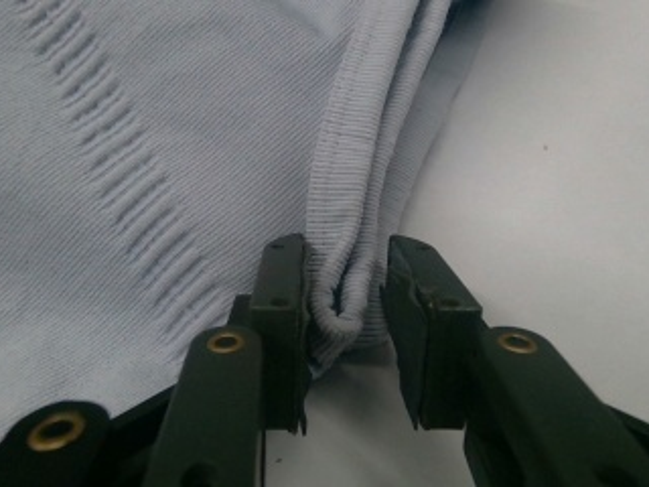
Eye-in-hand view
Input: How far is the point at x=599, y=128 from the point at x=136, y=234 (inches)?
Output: 5.7
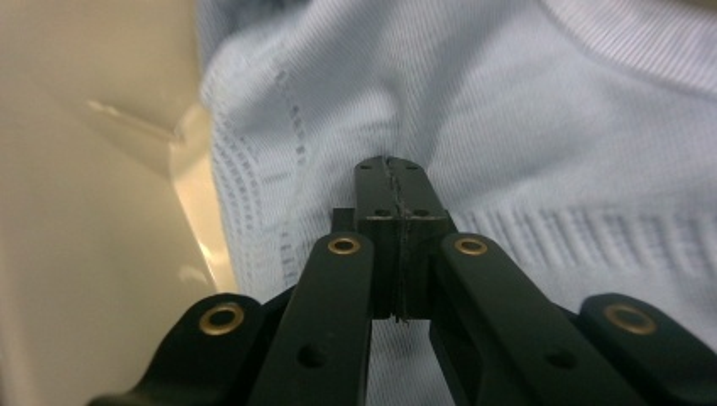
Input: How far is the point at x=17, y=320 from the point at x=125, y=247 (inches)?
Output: 1.6
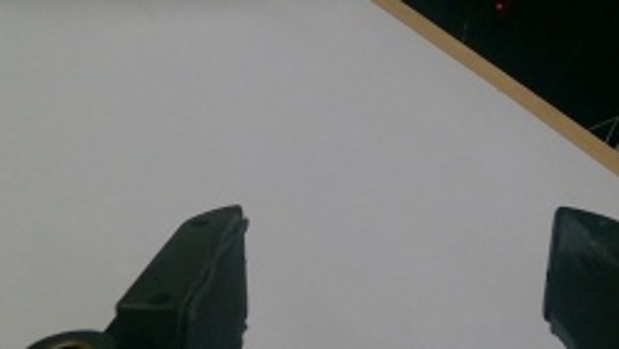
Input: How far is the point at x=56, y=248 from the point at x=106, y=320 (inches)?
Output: 1.4
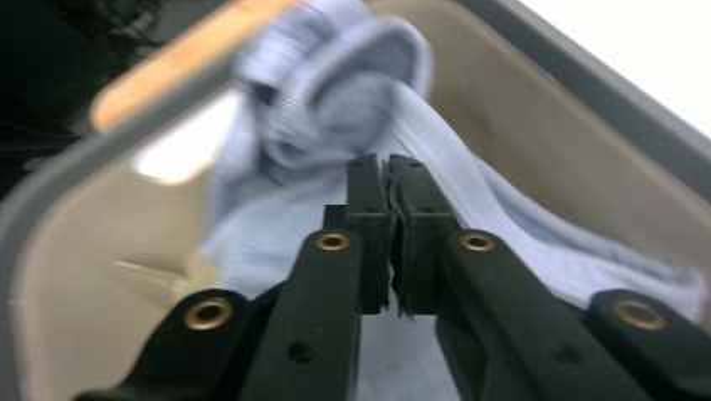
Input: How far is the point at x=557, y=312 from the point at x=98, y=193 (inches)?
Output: 6.2
